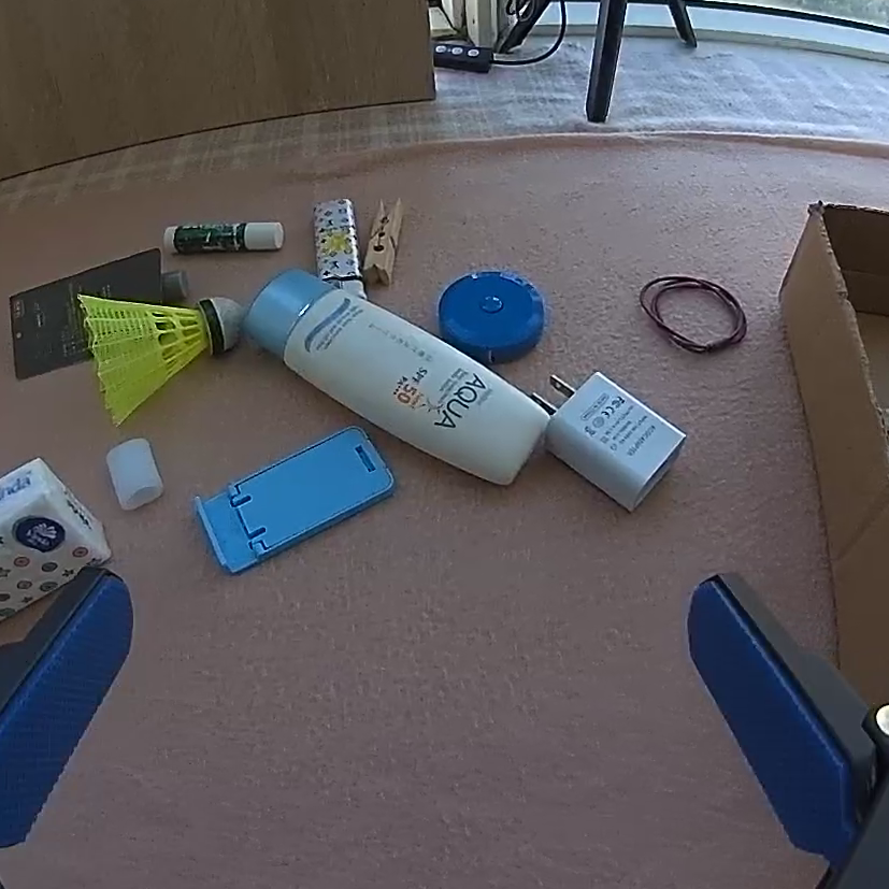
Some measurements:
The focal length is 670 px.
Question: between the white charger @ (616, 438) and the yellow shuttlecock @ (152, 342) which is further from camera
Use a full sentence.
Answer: Of the white charger @ (616, 438) and the yellow shuttlecock @ (152, 342), the one sitting further away is the yellow shuttlecock.

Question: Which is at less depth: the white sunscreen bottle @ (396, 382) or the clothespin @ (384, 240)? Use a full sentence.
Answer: Between the white sunscreen bottle @ (396, 382) and the clothespin @ (384, 240), the lens is nearest to the white sunscreen bottle.

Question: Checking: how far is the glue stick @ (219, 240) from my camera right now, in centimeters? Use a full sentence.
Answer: Seen from the camera, the glue stick @ (219, 240) lies at a depth of 35.8 cm.

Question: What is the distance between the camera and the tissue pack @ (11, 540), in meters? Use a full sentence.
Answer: The estimated depth of the tissue pack @ (11, 540) from the camera is 0.218 m.

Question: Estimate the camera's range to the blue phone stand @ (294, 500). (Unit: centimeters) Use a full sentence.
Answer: Relative to the camera, the blue phone stand @ (294, 500) sits at a depth of 26.4 cm.

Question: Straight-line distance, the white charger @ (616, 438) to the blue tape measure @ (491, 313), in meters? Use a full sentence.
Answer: The straight-line distance between the white charger @ (616, 438) and the blue tape measure @ (491, 313) is 0.088 m.

